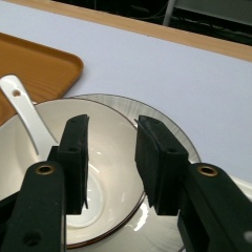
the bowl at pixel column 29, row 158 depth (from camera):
17.9 cm
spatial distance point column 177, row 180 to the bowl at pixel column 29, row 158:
13.9 cm
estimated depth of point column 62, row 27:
40.6 cm
